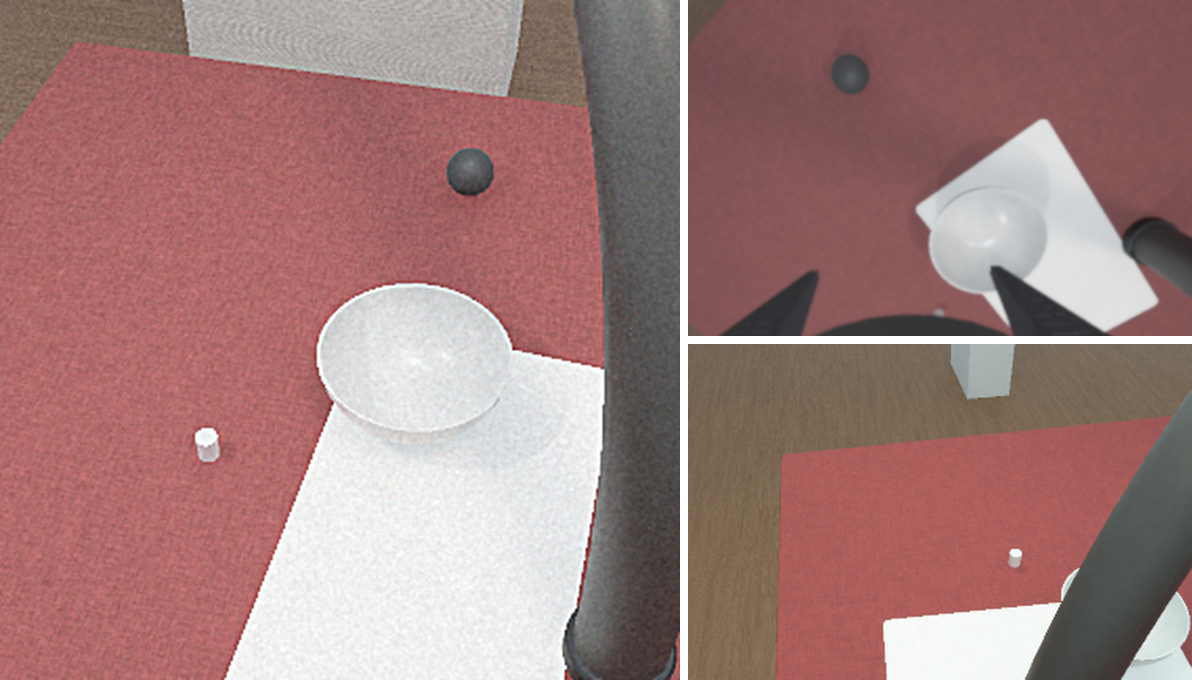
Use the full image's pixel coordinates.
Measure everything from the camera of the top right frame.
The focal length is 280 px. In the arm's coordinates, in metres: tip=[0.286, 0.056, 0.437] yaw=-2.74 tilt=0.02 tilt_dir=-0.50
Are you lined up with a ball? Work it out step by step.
Ball: at (849, 73)
Where the gripper would land: (903, 144)
Error right in the picture ≈ -0.071 m
Error up in the picture ≈ 0.111 m
Picture right, in the arm's axes = (cos(yaw), sin(yaw)) = (cos(-2.74), sin(-2.74)) = (-0.920, -0.391)
Picture up, in the arm's axes = (-sin(yaw), cos(yaw)) = (0.391, -0.920)
Move = error right · picture right + error up · picture up = -0.071 · (-0.920, -0.391) + 0.111 · (0.391, -0.920) = (0.109, -0.074) m
Goal = tip + move = (0.286, 0.056) + (0.109, -0.074) = (0.395, -0.018) m
Length of the move = √(0.109² + (-0.074)²) = 0.132 m
Lined up (within 0.02 m)? 0.132 ≥ 0.02, so no
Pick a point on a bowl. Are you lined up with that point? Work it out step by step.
Bowl: at (988, 238)
Where the gripper would land: (903, 144)
Error right in the picture ≈ 0.149 m
Error up in the picture ≈ -0.173 m
Picture right, in the arm's axes = (cos(yaw), sin(yaw)) = (cos(-2.74), sin(-2.74)) = (-0.920, -0.391)
Picture up, in the arm's axes = (-sin(yaw), cos(yaw)) = (0.391, -0.920)
Move = error right · picture right + error up · picture up = 0.149 · (-0.920, -0.391) + (-0.173) · (0.391, -0.920) = (-0.205, 0.101) m
Goal = tip + move = (0.286, 0.056) + (-0.205, 0.101) = (0.081, 0.157) m
Length of the move = √((-0.205)² + 0.101²) = 0.229 m
Lined up (within 0.02 m)? 0.229 ≥ 0.02, so no
